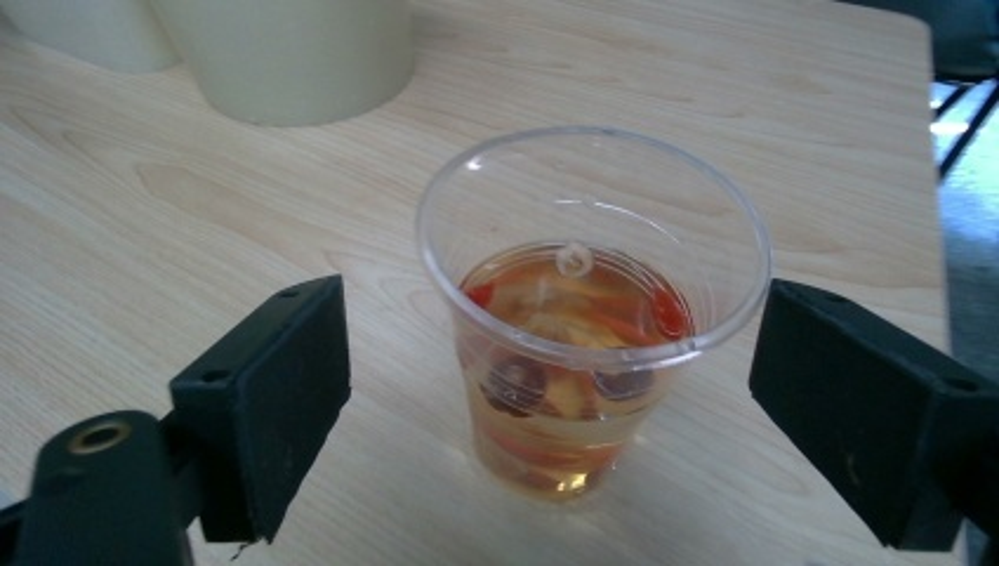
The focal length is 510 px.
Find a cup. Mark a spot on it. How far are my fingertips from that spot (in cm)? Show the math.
Where the fingertips would meet: pixel (539, 312), depth ≈ 11.2 cm
Cup: pixel (295, 62), depth ≈ 26.7 cm
Ahead = object depth − fingertip depth = 26.7 − 11.2 = 15.5 cm
Right of the fingertips ≈ -11.5 cm
Down from the fingertips ≈ -12.2 cm
Total distance = √(ahead² + right² + down²) = √(15.5² + (-11.5)² + (-12.2)²) = 22.8 cm
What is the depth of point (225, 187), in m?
0.26
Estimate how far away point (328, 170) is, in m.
0.27
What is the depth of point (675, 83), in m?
0.34
